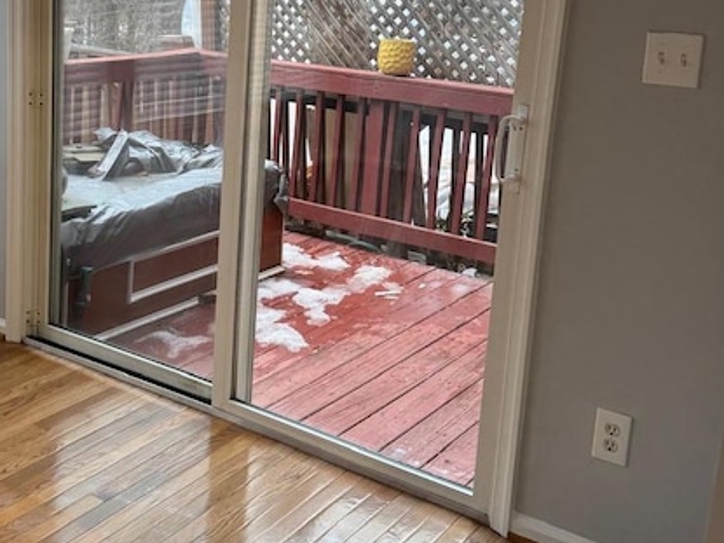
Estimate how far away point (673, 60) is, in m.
2.27
